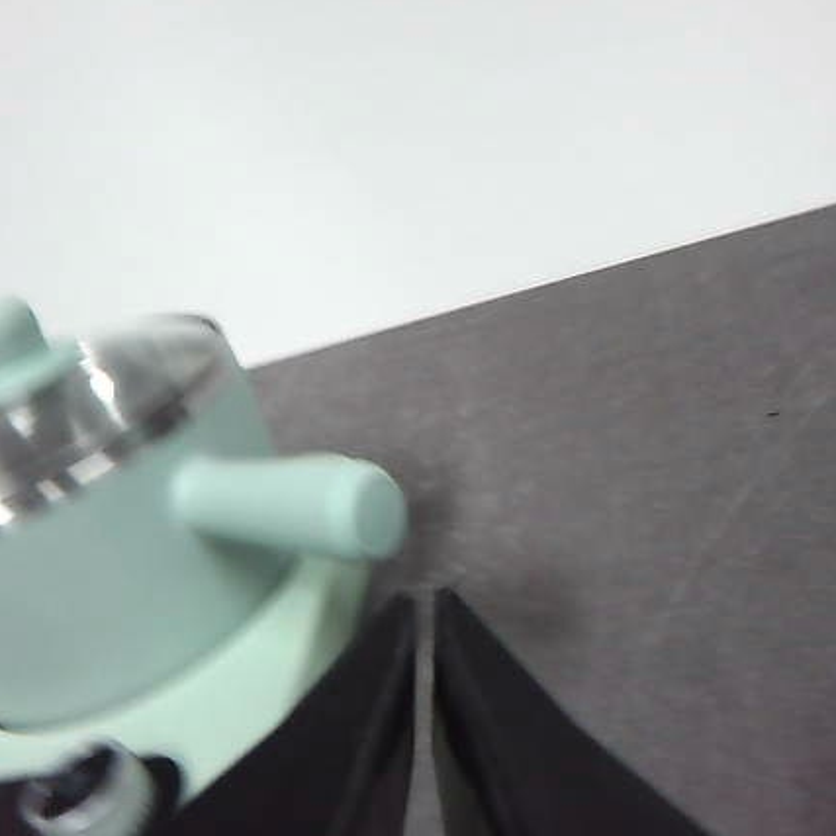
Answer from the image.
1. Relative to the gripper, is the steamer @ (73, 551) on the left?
Yes.
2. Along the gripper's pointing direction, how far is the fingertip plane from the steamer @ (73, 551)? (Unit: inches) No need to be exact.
~6 in.
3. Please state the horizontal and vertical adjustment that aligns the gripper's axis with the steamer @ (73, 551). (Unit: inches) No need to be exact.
5 in left, 3 in down.
